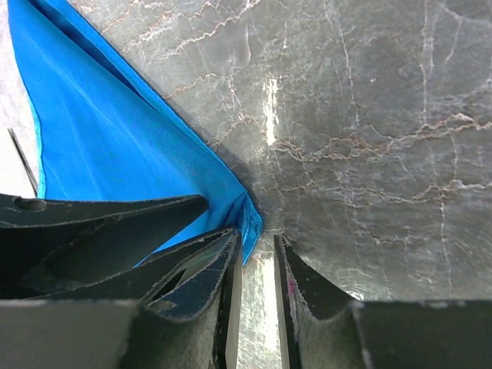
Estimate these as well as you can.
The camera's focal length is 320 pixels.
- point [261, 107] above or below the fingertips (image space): above
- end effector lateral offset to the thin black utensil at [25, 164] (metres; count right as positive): -0.293
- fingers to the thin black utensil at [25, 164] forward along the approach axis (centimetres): 21.2
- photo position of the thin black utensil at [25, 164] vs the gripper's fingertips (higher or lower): higher
